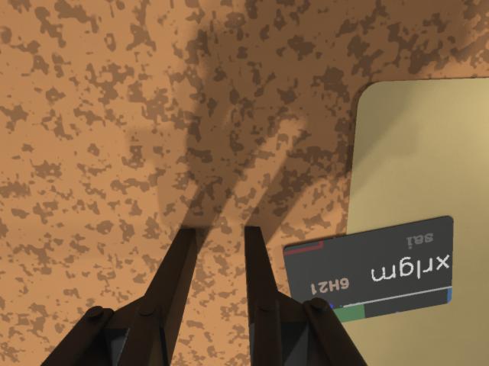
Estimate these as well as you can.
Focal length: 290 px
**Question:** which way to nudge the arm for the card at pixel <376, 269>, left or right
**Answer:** right

